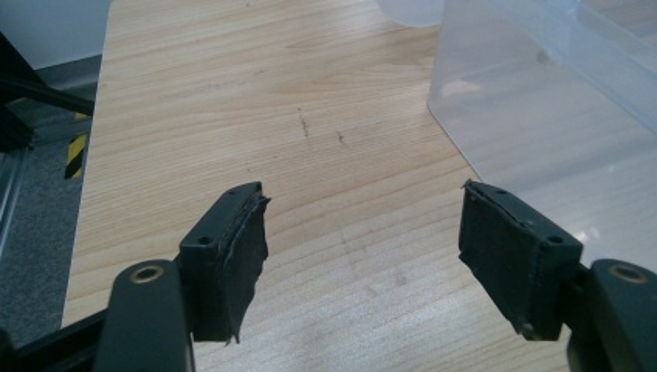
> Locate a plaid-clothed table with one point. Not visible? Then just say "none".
none
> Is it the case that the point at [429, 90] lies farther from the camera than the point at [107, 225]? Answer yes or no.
yes
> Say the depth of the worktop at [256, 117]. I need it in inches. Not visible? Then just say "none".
From where the picture was taken, the worktop at [256, 117] is about 9.6 inches away.
